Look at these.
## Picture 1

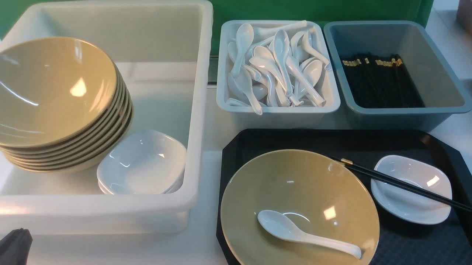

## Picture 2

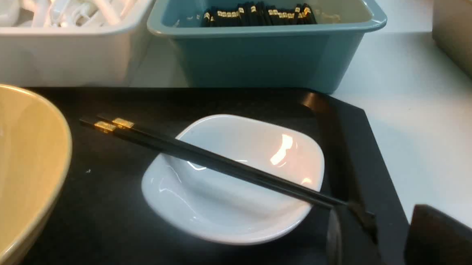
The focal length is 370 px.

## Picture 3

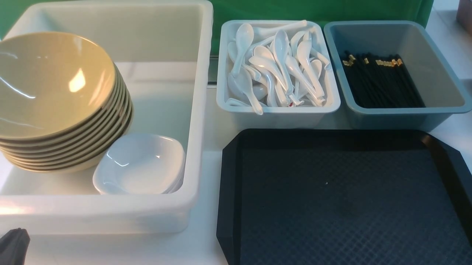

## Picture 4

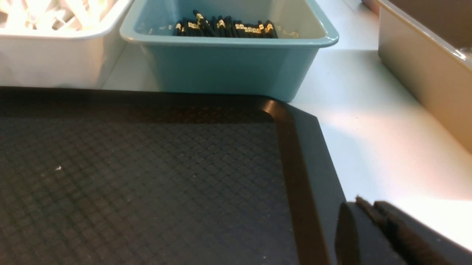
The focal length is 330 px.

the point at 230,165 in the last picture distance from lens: 32.0 centimeters
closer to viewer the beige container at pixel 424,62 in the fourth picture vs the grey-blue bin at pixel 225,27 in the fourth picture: the beige container
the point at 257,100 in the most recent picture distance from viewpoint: 40.5 centimeters
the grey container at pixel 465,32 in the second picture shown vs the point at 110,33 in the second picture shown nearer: the point at 110,33 in the second picture shown
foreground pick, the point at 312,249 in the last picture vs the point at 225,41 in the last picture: the point at 312,249 in the last picture
